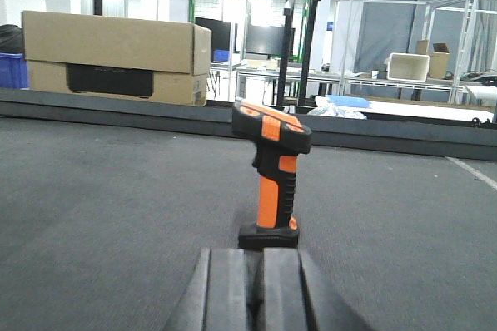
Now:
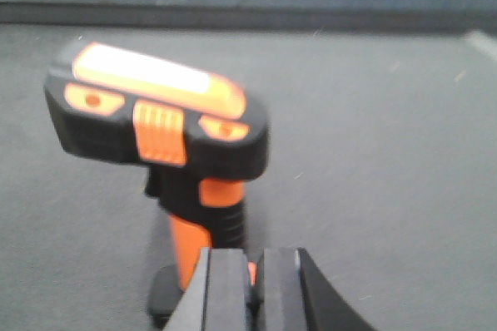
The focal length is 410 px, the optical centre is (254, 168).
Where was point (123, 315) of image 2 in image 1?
[218, 244]
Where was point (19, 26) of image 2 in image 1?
[127, 125]
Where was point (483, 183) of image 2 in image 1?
[439, 221]
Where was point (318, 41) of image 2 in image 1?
[337, 151]
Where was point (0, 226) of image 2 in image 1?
[141, 207]
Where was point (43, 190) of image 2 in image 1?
[162, 197]
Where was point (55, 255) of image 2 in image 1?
[175, 221]
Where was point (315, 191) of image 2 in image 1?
[330, 214]
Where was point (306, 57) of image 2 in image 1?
[328, 158]
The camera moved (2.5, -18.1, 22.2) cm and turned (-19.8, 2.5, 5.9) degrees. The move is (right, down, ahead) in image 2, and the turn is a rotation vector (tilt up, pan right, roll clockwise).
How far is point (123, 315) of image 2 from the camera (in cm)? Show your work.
In image 1: (218, 244)
Lens distortion: small
Without the rotation = (218, 244) rotated by (19.8, -2.5, -5.9) degrees = (201, 105)
Shift in y = 105 - 315 = -210 px
Pixels from centre = 105 - 168 = -63 px
Depth = (focal length * move down - pixels from centre * move ahead) / shift = (410 * (-18.1) - (-63) * 22.2) / (-210) = (-7421 - (-1398.6)) / (-210) = -6022.4 / (-210) = 28.7 cm
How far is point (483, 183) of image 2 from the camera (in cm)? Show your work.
In image 1: (439, 221)
Lens distortion: small
Without the rotation = (439, 221) rotated by (19.8, -2.5, -5.9) degrees = (419, 59)
Shift in y = 59 - 183 = -124 px
Pixels from centre = 59 - 168 = -109 px
Depth = (focal length * move down - pixels from centre * move ahead) / shift = (410 * (-18.1) - (-109) * 22.2) / (-124) = (-7421 - (-2419.8)) / (-124) = -5001.2 / (-124) = 40.3 cm
